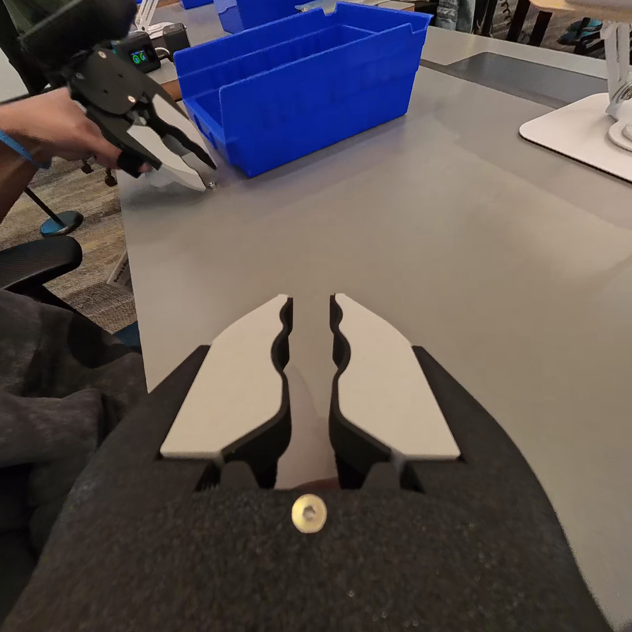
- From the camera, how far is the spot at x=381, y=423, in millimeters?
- 69 mm
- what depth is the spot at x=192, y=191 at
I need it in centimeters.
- 38.0 cm
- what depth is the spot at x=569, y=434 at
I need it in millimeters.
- 168 mm
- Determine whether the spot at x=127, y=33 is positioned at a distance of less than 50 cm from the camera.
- yes
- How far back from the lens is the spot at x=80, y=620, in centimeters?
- 3.7 cm
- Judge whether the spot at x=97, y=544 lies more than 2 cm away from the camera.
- yes
